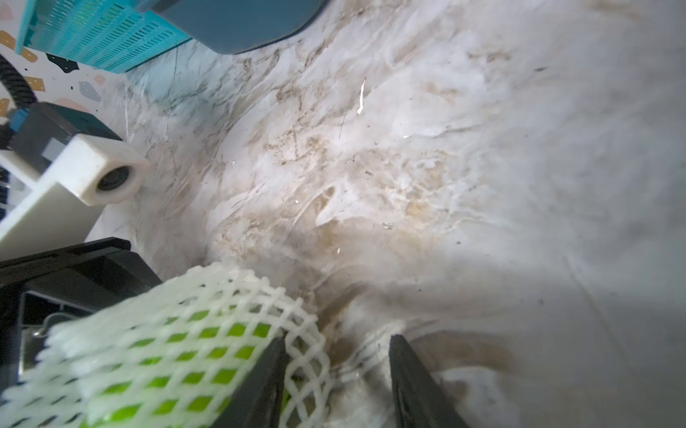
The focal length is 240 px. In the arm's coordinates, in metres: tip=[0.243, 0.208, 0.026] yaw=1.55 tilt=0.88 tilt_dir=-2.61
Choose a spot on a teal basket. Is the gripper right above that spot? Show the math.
Teal basket: at (96, 33)
Spot straight below the gripper: (356, 341)
Error right in the image ≈ -0.292 m
Error up in the image ≈ 0.273 m
Image right, in the arm's axes = (cos(yaw), sin(yaw)) = (cos(1.55), sin(1.55)) = (0.021, 1.000)
Image up, in the arm's axes = (-sin(yaw), cos(yaw)) = (-1.000, 0.021)
Move = error right · image right + error up · image up = -0.292 · (0.021, 1.000) + 0.273 · (-1.000, 0.021) = (-0.279, -0.286) m
Target = tip + move = (0.243, 0.208) + (-0.279, -0.286) = (-0.036, -0.078) m
Length of the move = √((-0.279)² + (-0.286)²) = 0.400 m
Lined up (within 0.02 m)? 0.400 ≥ 0.02, so no
